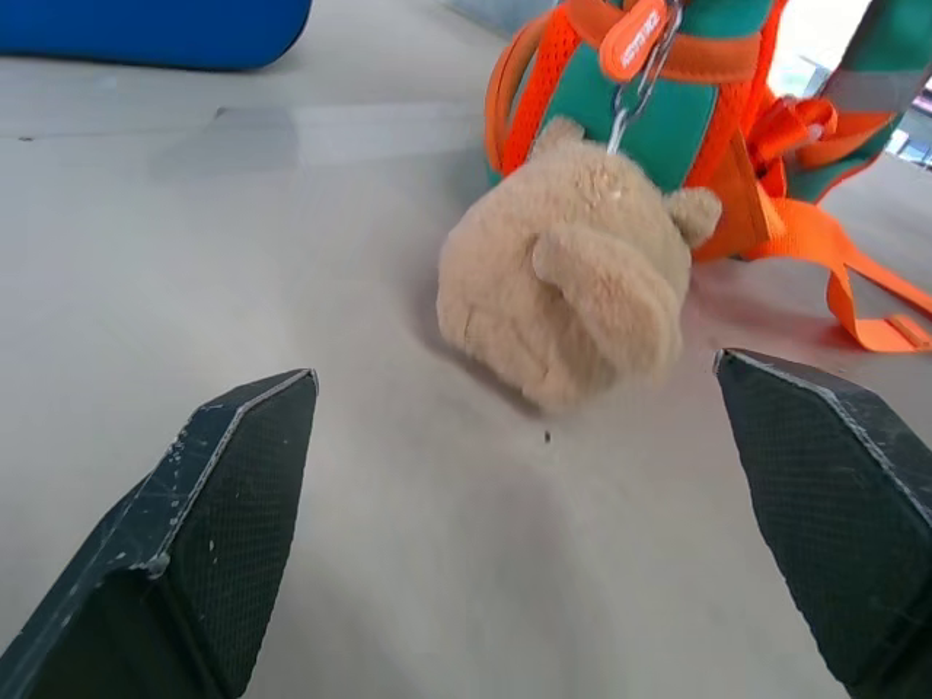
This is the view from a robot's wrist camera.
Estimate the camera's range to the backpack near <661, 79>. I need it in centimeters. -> 17.6
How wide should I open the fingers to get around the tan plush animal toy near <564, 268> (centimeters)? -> 6.7
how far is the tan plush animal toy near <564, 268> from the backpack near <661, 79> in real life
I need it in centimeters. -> 7.9
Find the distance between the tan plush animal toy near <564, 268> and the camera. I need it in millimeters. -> 147
